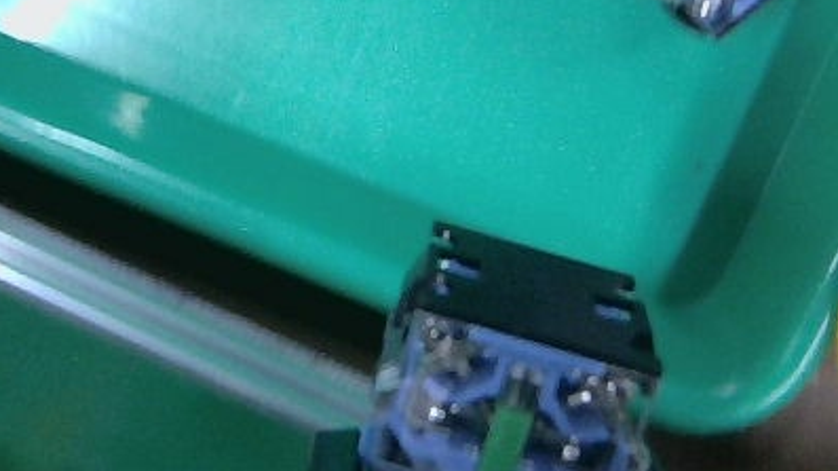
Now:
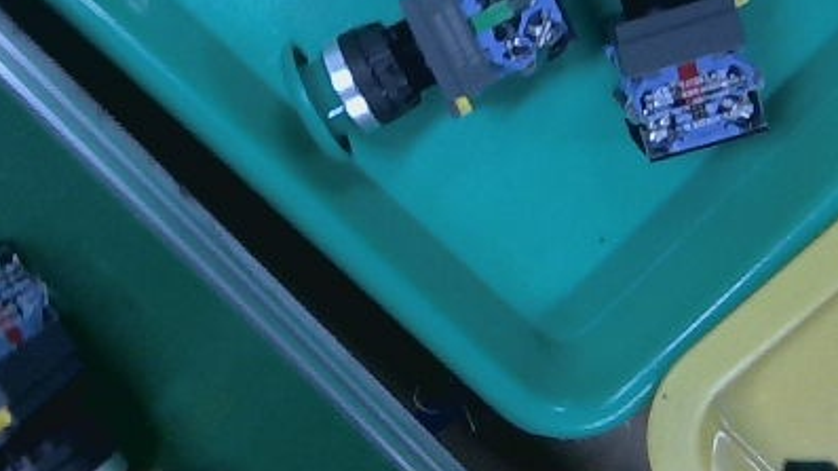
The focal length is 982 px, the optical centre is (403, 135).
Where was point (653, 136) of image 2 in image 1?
[706, 7]
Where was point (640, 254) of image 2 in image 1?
[742, 160]
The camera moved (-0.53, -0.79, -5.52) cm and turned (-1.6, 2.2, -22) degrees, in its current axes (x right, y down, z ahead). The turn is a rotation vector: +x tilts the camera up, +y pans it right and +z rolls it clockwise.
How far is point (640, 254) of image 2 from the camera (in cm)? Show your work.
Match in image 1: (742, 160)
Lens distortion: small
Without the rotation = (742, 160) rotated by (1.6, -2.2, 22) degrees = (672, 249)
Disparity in x = 672 − 640 = 32 px
Pixels from centre = 672 − 403 = 269 px
Depth = (focal length × move right − pixels from centre × move ahead) / disparity = (982 × (-0.53) − 269 × (-5.52)) / 32 = (-520.46 − (-1484.88)) / 32 = 964.42 / 32 = 30.1 cm
